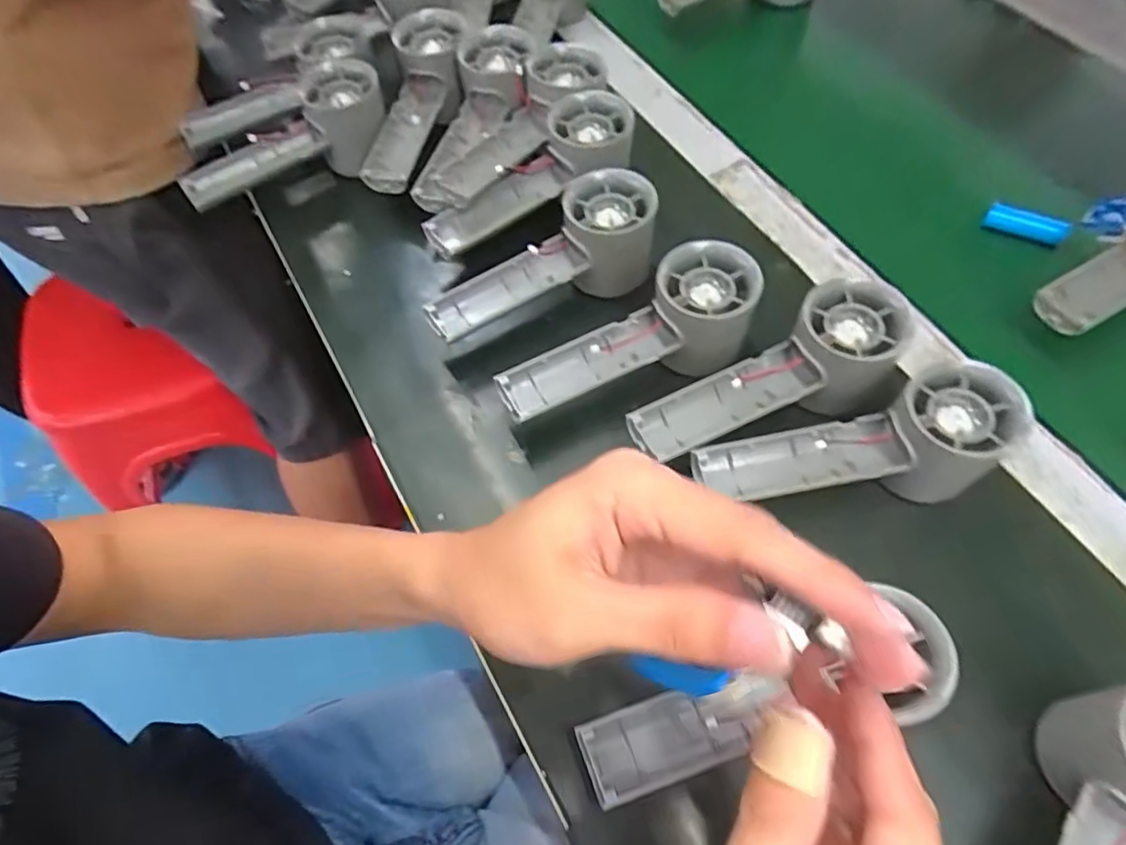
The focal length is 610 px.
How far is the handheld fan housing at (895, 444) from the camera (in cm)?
32.3
